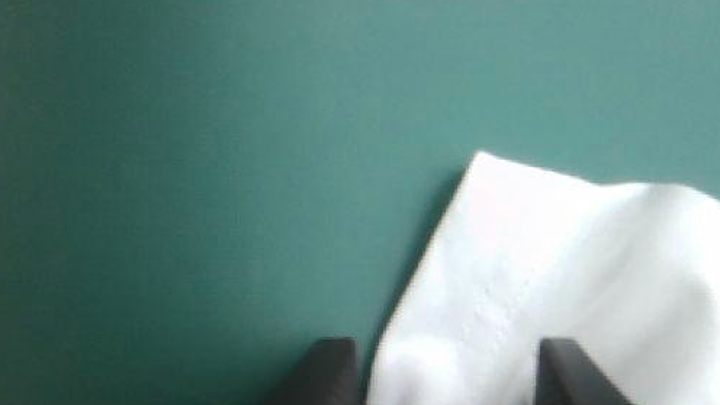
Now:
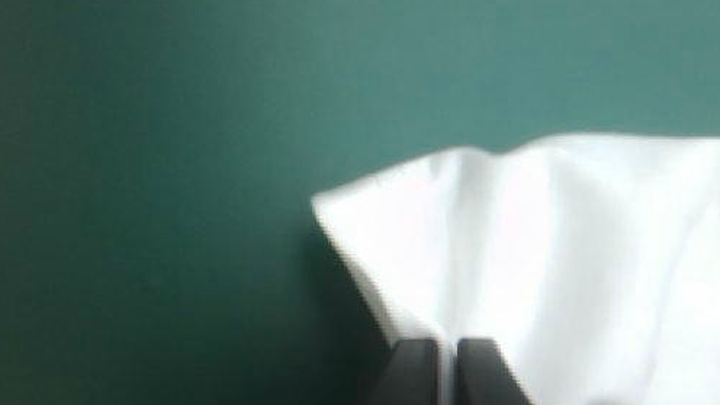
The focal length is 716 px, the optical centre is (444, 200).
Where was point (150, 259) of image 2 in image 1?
[199, 386]
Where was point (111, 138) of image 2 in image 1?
[174, 216]
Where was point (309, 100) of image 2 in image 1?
[430, 197]
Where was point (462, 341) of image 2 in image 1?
on the gripper
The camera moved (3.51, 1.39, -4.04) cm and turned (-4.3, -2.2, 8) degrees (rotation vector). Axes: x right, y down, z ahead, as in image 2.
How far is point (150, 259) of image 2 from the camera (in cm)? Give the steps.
In image 1: (199, 386)
Lens distortion: small
Corrected for the turn = (199, 386) rotated by (4.3, 2.2, -8) degrees = (257, 357)
Disparity in x = 257 - 150 = 107 px
Pixels from centre = 257 - 444 = -187 px
Depth = (focal length * move right - pixels from centre * move ahead) / disparity = (716 * 3.51 - (-187) * (-4.04)) / 107 = (2513.16 - 755.48) / 107 = 1757.68 / 107 = 16.4 cm
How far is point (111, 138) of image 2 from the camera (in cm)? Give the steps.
In image 1: (174, 216)
Lens distortion: small
Corrected for the turn = (174, 216) rotated by (4.3, 2.2, -8) degrees = (206, 198)
Disparity in x = 206 - 111 = 95 px
Pixels from centre = 206 - 444 = -238 px
Depth = (focal length * move right - pixels from centre * move ahead) / disparity = (716 * 3.51 - (-238) * (-4.04)) / 95 = (2513.16 - 961.52) / 95 = 1551.64 / 95 = 16.3 cm
